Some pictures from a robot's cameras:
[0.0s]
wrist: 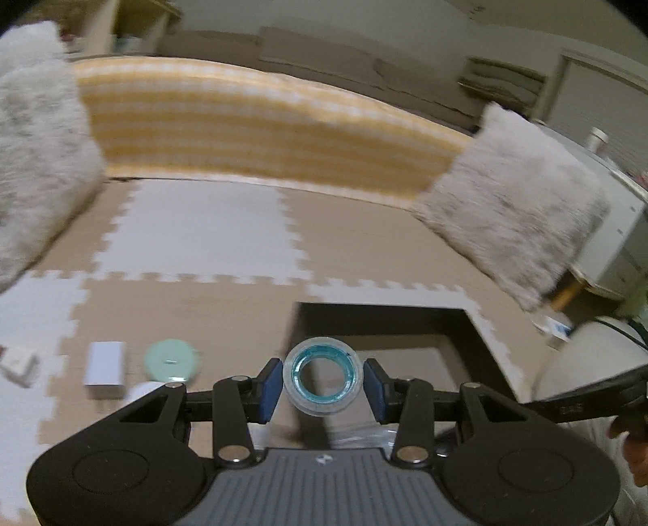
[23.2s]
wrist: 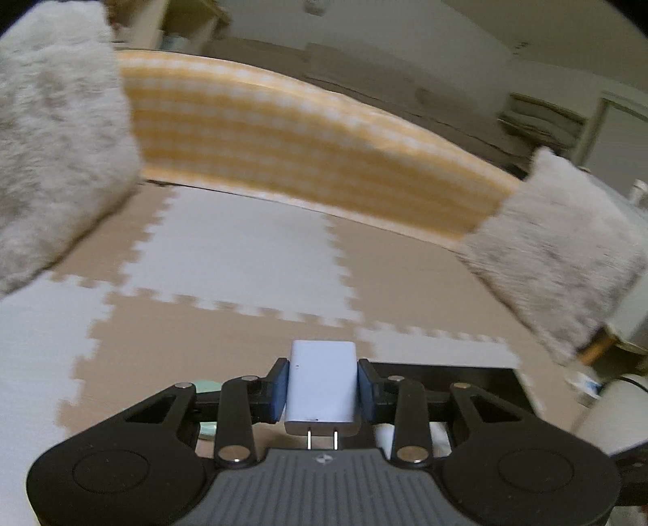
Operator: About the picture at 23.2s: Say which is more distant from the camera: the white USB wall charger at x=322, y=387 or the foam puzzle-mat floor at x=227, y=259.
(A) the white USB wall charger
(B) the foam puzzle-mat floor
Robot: (B) the foam puzzle-mat floor
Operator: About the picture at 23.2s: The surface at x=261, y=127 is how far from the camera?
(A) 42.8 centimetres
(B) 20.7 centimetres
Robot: (A) 42.8 centimetres
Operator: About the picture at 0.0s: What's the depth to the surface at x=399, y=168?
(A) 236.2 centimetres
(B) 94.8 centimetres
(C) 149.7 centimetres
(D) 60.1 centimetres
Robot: (D) 60.1 centimetres
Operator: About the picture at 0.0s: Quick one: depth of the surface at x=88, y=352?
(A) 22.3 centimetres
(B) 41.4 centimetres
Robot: (A) 22.3 centimetres
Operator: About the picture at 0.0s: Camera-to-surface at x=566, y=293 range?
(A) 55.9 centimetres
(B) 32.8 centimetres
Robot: (A) 55.9 centimetres
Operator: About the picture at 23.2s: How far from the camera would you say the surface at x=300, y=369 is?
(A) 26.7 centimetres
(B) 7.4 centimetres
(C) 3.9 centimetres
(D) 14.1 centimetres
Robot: (D) 14.1 centimetres
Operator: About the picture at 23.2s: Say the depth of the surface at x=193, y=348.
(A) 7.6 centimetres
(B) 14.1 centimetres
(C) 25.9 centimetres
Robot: (C) 25.9 centimetres
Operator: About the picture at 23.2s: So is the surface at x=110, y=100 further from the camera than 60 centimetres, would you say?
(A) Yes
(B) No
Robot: (B) No
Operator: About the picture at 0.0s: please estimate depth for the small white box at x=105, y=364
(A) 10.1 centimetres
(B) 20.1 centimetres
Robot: (B) 20.1 centimetres
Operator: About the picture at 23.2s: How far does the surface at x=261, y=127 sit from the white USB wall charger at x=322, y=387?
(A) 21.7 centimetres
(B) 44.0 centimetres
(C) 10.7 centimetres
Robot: (B) 44.0 centimetres
